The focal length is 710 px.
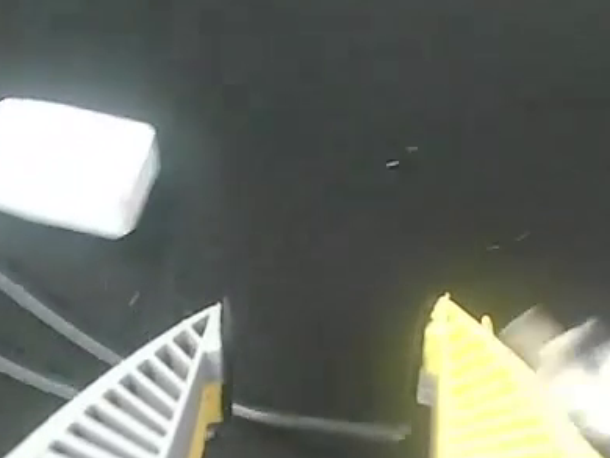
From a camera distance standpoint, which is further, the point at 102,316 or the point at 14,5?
the point at 14,5

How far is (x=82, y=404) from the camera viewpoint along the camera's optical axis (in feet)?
0.301

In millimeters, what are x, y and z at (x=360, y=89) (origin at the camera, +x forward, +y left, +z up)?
(261, -20, 51)

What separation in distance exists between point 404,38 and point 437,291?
0.353 ft

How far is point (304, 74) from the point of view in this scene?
0.260m

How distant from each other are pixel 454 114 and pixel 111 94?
12.2cm

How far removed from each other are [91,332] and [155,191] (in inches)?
1.97

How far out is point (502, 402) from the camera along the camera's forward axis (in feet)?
0.302

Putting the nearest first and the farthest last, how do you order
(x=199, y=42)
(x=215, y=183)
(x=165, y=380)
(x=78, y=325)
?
(x=165, y=380) < (x=78, y=325) < (x=215, y=183) < (x=199, y=42)

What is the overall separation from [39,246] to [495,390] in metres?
0.156

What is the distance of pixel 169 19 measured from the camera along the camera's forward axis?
26.1cm

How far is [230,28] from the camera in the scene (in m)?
0.264

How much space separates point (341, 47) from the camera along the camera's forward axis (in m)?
0.269

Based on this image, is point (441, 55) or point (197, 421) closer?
point (197, 421)

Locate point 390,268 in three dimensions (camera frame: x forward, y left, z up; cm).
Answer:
(22.6, -2.7, -1.2)

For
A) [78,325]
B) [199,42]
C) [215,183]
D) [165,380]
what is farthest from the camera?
[199,42]

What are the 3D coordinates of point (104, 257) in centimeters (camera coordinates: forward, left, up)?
(21.2, 6.0, -0.8)

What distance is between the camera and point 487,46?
28.2 centimetres

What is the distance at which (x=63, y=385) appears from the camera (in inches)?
7.55

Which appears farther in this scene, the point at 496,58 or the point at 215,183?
the point at 496,58

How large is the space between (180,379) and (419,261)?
5.50 inches

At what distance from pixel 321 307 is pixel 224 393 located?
0.355 feet

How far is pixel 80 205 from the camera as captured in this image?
0.654ft
